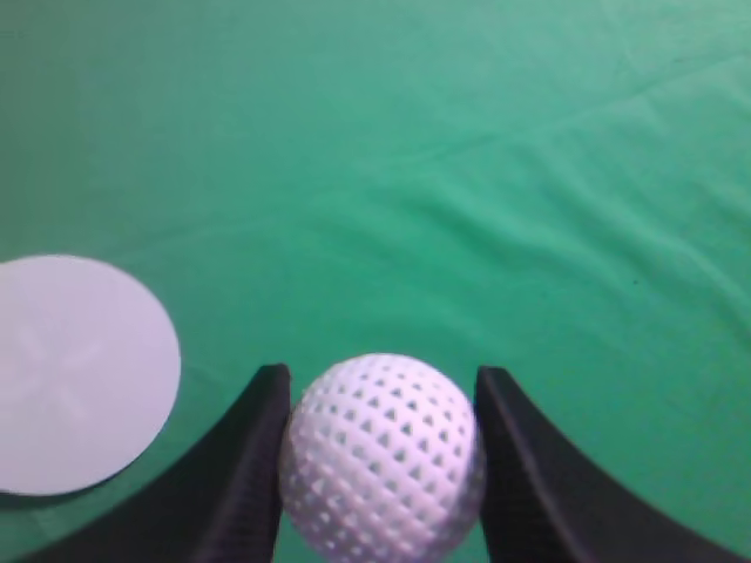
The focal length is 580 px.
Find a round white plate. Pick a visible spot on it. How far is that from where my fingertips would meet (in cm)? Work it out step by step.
Where the fingertips would meet: at (386, 414), depth: about 12.0 cm
Round white plate: at (76, 373), depth: about 28.9 cm
Forward = object depth - fingertip depth = 28.9 - 12.0 = 16.9 cm
Right of the fingertips: about -15.1 cm
Down from the fingertips: about 2.4 cm
Total distance = sqrt(forward^2 + right^2 + down^2) = sqrt(16.9^2 + (-15.1)^2 + 2.4^2) = 22.8 cm
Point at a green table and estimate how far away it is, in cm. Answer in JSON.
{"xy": [469, 176], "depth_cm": 32.9}
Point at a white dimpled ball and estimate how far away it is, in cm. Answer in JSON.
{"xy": [381, 454], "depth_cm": 8.8}
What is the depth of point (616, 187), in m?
0.338
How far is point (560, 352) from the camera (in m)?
0.324
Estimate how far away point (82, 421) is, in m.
0.288
